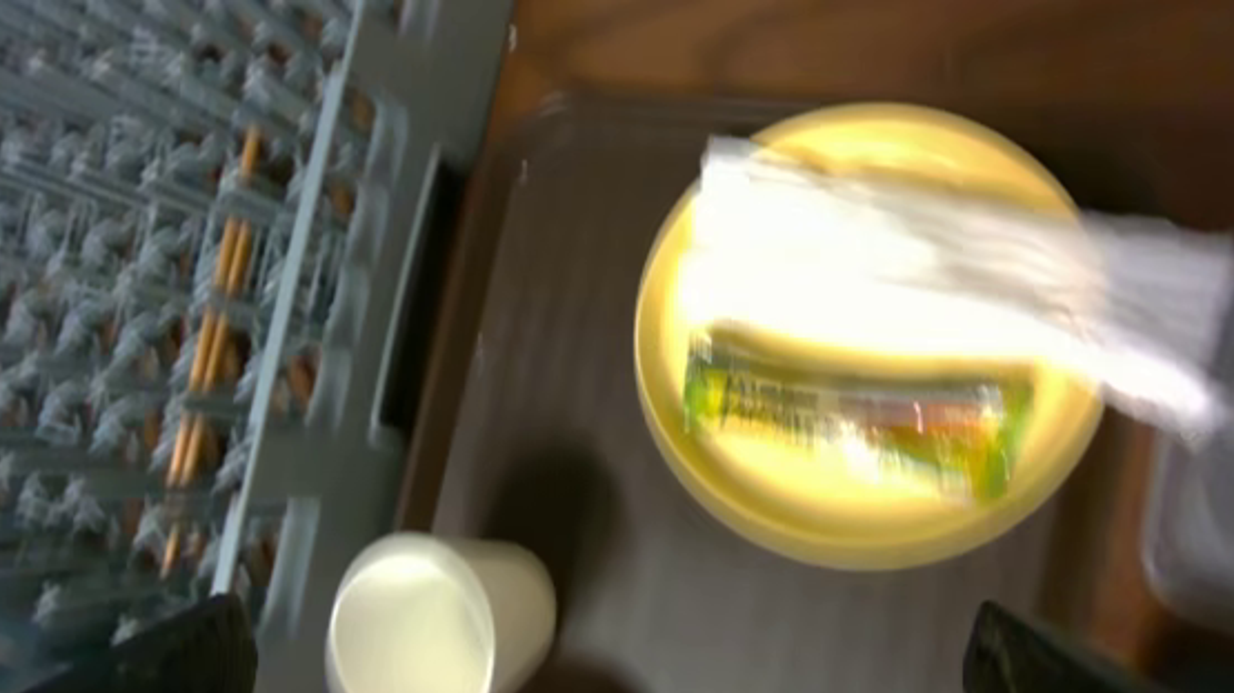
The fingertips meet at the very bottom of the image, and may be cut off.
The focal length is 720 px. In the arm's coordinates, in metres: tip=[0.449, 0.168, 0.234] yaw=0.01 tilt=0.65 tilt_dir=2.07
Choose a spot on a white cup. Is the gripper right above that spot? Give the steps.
White cup: pixel (445, 607)
Where the gripper would land: (784, 545)
Offset right in the image ≈ -0.130 m
Offset up in the image ≈ -0.026 m
Image right, in the arm's axes = (cos(yaw), sin(yaw)) = (cos(0.01), sin(0.01)) = (1.000, 0.010)
Image up, in the arm's axes = (-sin(yaw), cos(yaw)) = (-0.010, 1.000)
Move = offset right × image right + offset up × image up = -0.130 × (1.000, 0.010) + (-0.026) × (-0.010, 1.000) = (-0.130, -0.027) m
Goal = tip + move = (0.449, 0.168) + (-0.130, -0.027) = (0.319, 0.141) m
Distance to move = √((-0.130)² + (-0.027)²) = 0.133 m
Lined up (within 0.02 m)? 0.133 ≥ 0.02, so no
